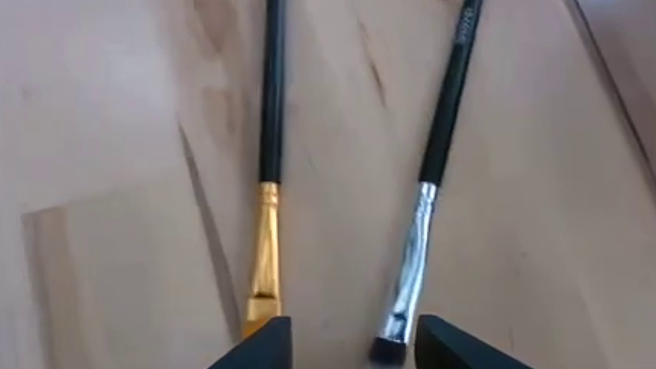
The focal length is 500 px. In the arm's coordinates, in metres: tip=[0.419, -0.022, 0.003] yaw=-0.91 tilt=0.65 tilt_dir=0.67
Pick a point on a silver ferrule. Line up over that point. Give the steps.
Silver ferrule: at (409, 284)
Going straight down, the gripper lands at: (362, 347)
Offset right in the picture ≈ 0.012 m
Offset up in the picture ≈ 0.016 m
Picture right, in the arm's axes = (cos(yaw), sin(yaw)) = (cos(-0.91), sin(-0.91)) = (0.614, -0.790)
Picture up, in the arm's axes = (-sin(yaw), cos(yaw)) = (0.790, 0.614)
Move = offset right × picture right + offset up × picture up = 0.012 × (0.614, -0.790) + 0.016 × (0.790, 0.614) = (0.020, 0.000) m
New position = tip + move = (0.419, -0.022) + (0.020, 0.000) = (0.439, -0.022) m
Distance to move = √(0.020² + 0.000²) = 0.02000 m
Lined up before moving (within 0.02 m)? 0.02000 ≥ 0.02, so no
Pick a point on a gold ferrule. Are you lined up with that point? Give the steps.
Gold ferrule: at (264, 261)
Going straight down, the gripper lands at: (362, 347)
Offset right in the picture ≈ -0.023 m
Offset up in the picture ≈ 0.021 m
Picture right, in the arm's axes = (cos(yaw), sin(yaw)) = (cos(-0.91), sin(-0.91)) = (0.614, -0.790)
Picture up, in the arm's axes = (-sin(yaw), cos(yaw)) = (0.790, 0.614)
Move = offset right × picture right + offset up × picture up = -0.023 × (0.614, -0.790) + 0.021 × (0.790, 0.614) = (0.002, 0.031) m
New position = tip + move = (0.419, -0.022) + (0.002, 0.031) = (0.421, 0.009) m
Distance to move = √(0.002² + 0.031²) = 0.031 m
Lined up (within 0.02 m)? 0.031 ≥ 0.02, so no
